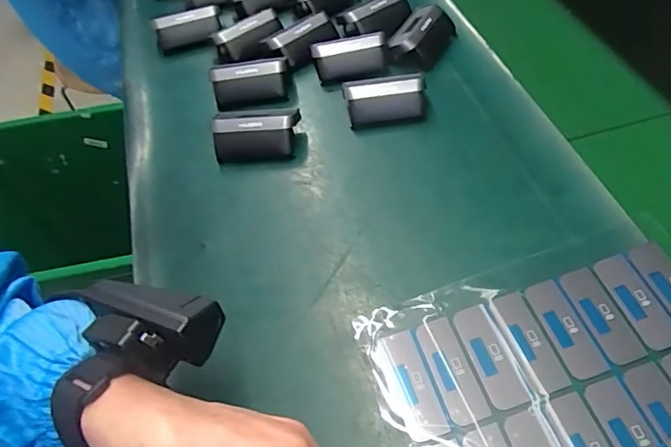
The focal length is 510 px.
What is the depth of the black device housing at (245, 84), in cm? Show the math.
Edge pixels: (213, 89), (289, 77)
Real size: about 7.3 cm
Size in the image = sqrt((289 - 213)^2 + (89 - 77)^2) = 77 px
Depth = focal length * real size / size in the image = 510 * 7.3 / 77 = 48.4 cm
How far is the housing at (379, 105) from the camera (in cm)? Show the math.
Edge pixels: (346, 106), (425, 93)
Real size: about 7.1 cm
Size in the image = sqrt((425 - 346)^2 + (106 - 93)^2) = 80 px
Depth = focal length * real size / size in the image = 510 * 7.1 / 80 = 45.3 cm
